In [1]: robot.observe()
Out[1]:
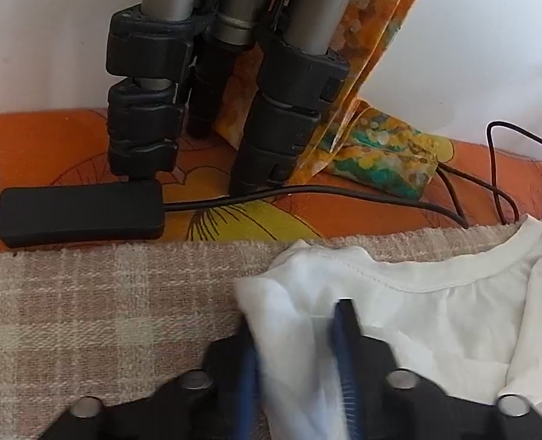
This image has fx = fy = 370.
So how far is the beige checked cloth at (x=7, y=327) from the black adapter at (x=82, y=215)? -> 5.1 cm
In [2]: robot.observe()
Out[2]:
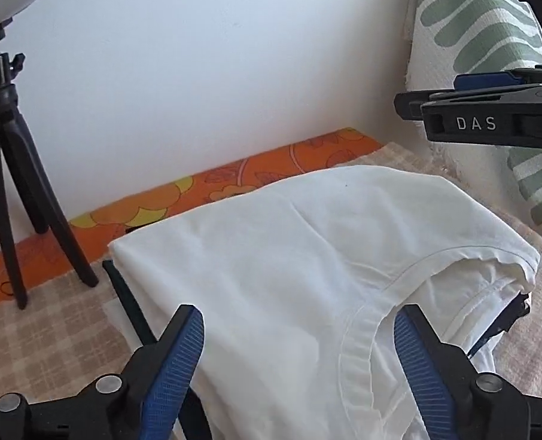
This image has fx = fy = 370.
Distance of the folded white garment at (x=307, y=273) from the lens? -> 22.0 cm
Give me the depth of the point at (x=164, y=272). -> 21.1 cm
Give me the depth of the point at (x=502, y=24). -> 39.8 cm
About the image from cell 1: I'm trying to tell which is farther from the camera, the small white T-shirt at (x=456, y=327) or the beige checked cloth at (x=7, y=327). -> the small white T-shirt
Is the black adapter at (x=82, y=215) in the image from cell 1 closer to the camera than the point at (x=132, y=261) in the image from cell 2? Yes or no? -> yes
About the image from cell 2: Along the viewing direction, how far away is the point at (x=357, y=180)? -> 30.3 cm
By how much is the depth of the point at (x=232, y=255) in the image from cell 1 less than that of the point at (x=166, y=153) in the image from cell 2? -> 26.7 cm
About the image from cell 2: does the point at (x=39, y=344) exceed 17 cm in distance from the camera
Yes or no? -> yes
